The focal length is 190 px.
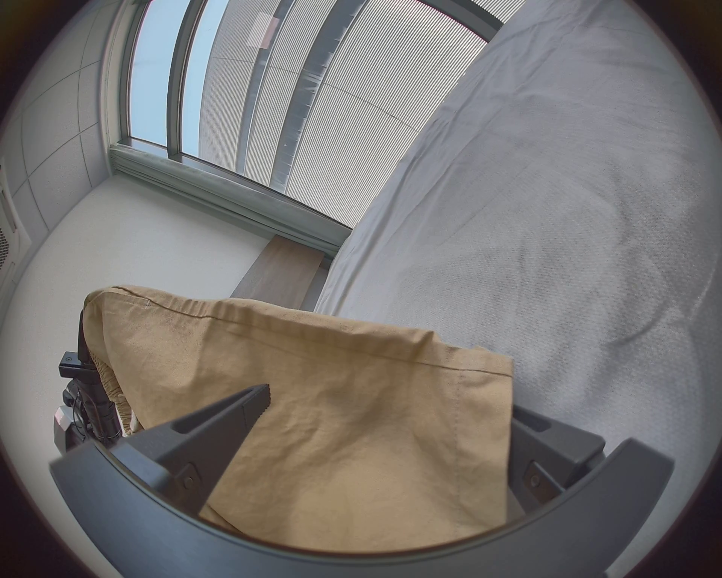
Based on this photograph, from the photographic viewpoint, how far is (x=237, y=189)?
104.3cm

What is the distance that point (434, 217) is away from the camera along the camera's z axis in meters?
0.242

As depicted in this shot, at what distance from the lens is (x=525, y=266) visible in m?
0.098

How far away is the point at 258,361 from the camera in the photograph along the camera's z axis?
121 mm

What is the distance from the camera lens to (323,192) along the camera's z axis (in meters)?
1.152

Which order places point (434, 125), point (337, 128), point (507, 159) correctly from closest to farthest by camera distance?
point (507, 159) → point (434, 125) → point (337, 128)

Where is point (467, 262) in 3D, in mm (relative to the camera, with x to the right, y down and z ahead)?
(91, -23, 153)

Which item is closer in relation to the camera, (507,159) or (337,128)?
(507,159)

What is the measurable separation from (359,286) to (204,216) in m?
1.526

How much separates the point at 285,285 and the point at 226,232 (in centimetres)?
66.2

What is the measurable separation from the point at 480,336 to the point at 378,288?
0.722 ft

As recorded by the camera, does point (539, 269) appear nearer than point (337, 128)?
Yes

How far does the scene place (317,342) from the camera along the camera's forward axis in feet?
0.395

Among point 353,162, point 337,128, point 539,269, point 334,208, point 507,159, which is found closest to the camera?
point 539,269

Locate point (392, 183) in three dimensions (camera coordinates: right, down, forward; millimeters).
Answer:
(122, -413, 696)

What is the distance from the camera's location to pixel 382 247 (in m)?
0.407

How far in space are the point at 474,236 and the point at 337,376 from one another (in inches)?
6.31

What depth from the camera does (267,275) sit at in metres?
1.127

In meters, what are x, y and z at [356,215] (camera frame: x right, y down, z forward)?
(-0.029, -0.484, 1.228)

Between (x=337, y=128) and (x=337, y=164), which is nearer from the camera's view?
(x=337, y=128)

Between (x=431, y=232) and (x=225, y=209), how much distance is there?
148.8 cm

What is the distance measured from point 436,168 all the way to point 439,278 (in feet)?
0.837

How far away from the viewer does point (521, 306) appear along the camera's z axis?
0.093 meters
